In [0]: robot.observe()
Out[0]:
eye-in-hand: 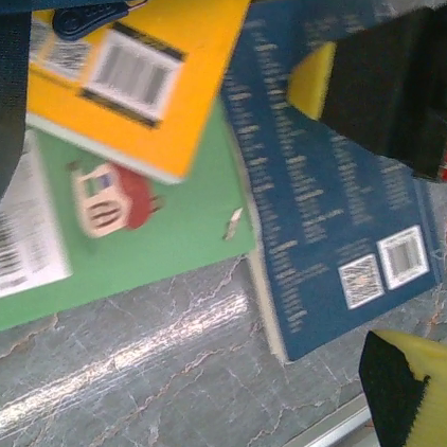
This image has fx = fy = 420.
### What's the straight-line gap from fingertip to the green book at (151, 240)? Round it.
The gap is 4 inches.

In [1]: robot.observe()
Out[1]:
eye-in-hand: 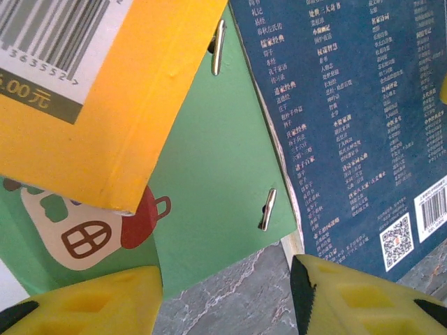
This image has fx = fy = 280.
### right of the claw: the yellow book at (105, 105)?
nope

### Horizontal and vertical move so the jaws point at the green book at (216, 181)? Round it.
0 inches to the left and 1 inch up.

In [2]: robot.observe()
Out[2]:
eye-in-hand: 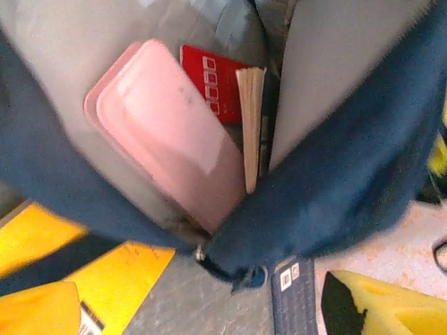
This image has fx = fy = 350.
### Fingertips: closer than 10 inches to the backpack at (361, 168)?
yep

